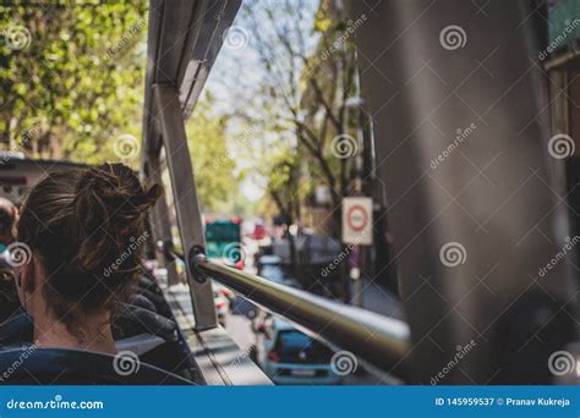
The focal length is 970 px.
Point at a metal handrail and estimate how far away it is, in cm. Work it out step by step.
Pixel: (319, 317)
Edge pixels: (190, 260), (405, 353)
Span in the image = √((405 − 190)² + (353 − 260)²) = 234 px
Physical span ≈ 42.7 cm
Distance from the camera = focal length × physical span / span in the image = 970 × 42.7 / 234 = 177.0 cm
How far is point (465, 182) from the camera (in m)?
1.559
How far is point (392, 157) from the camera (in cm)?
161.0
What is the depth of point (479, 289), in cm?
155.8
